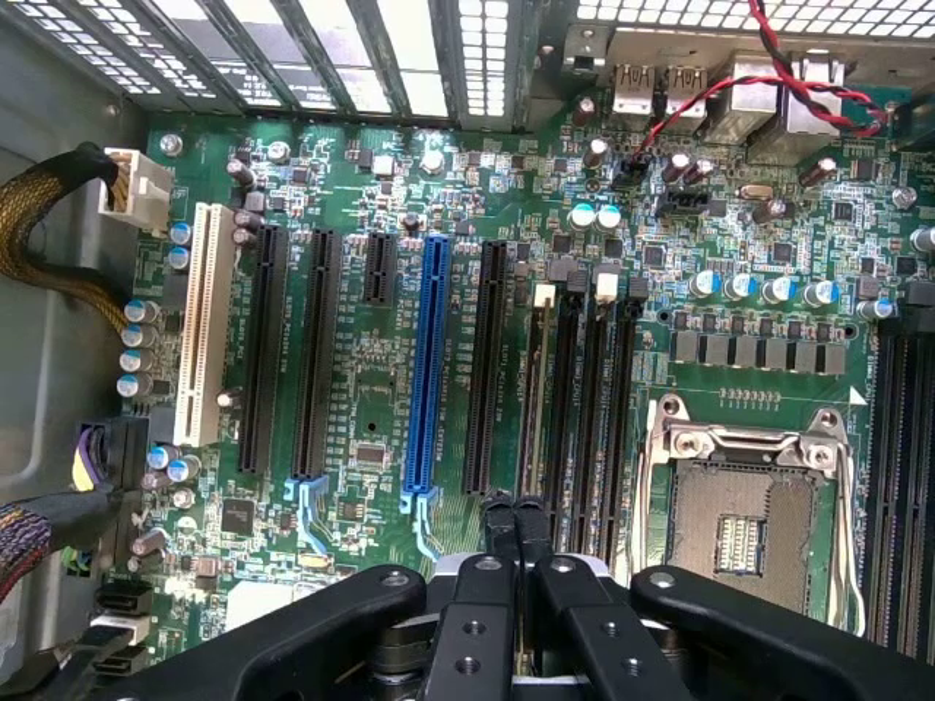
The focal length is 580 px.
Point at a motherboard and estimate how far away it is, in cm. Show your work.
Position in the image: (403, 324)
Edges: (121, 388), (873, 380)
Span in the image = sqrt((873 - 121)^2 + (388 - 380)^2) = 752 px
Real span ≈ 27.1 cm
Distance = focal length * real span / span in the image = 580 * 27.1 / 752 = 20.9 cm
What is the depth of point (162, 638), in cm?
21.3
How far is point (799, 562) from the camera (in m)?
0.202
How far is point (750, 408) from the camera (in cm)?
20.5
